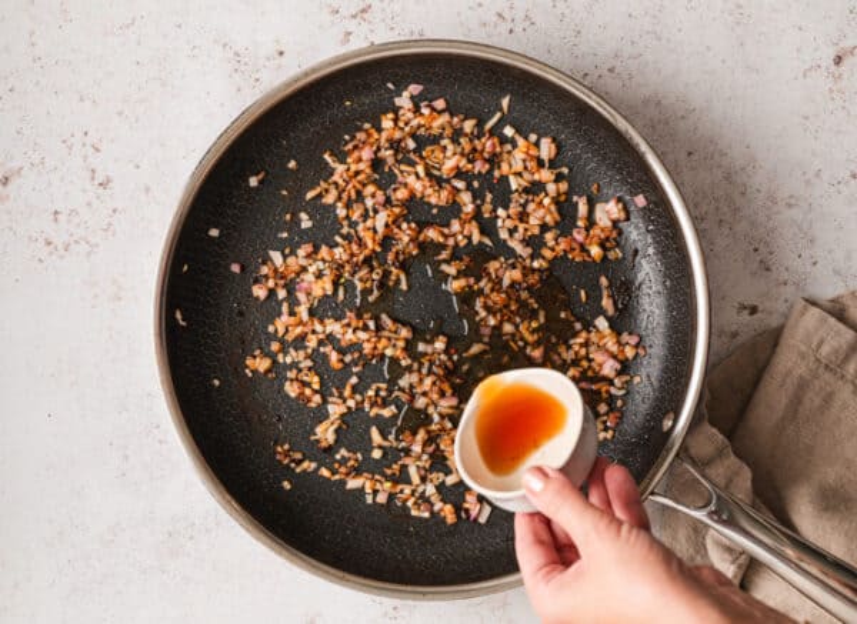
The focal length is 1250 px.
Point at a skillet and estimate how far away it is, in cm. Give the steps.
Pixel: (242, 320)
Opposite edges: (186, 440), (653, 153)
Apparent span = √((653 − 186)² + (440 − 153)²) = 548 px
Physical span ≈ 29.9 cm
Distance from the camera = focal length × physical span / apparent span = 1250 × 29.9 / 548 = 68.2 cm
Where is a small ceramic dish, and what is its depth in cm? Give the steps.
Pixel: (547, 453)
Opposite edges: (462, 477), (584, 406)
Apparent span = √((584 − 462)² + (477 − 406)²) = 141 px
Physical span ≈ 7.0 cm
Distance from the camera = focal length × physical span / apparent span = 1250 × 7.0 / 141 = 62.1 cm
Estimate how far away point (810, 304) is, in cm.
67.1
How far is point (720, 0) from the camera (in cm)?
68.7
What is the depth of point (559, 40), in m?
0.69
